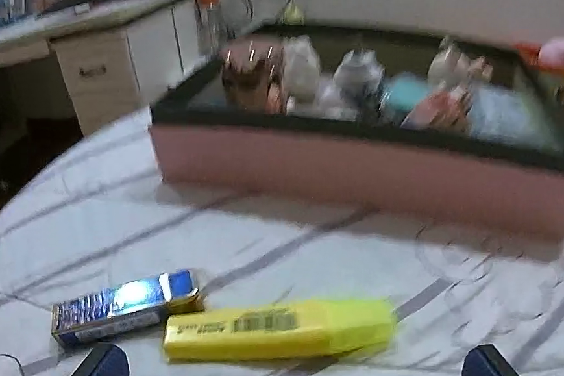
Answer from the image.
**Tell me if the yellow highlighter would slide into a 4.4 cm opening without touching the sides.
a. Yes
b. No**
a

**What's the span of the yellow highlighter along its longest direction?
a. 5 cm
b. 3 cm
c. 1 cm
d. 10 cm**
d

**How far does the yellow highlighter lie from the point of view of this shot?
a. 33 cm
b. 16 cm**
b

